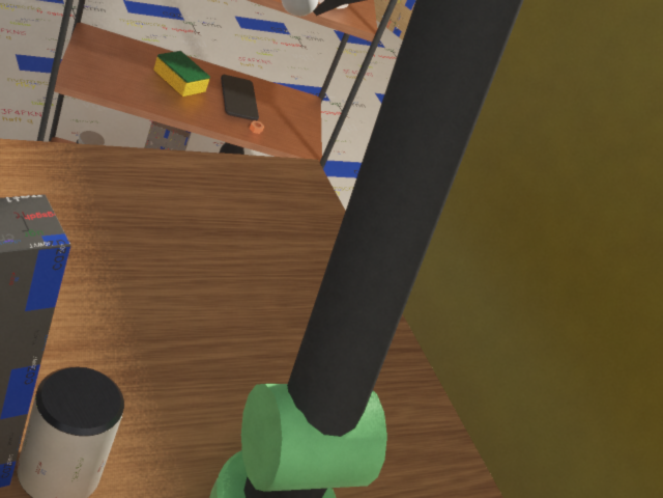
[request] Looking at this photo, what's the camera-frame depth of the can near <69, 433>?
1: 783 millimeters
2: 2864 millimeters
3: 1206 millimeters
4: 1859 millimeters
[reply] 1
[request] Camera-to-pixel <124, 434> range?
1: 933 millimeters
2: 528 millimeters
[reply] 1
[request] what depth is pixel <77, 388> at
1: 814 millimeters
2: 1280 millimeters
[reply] 1
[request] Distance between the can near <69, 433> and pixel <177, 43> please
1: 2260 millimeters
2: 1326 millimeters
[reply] 1
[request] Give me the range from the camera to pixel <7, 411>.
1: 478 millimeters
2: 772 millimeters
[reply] 2
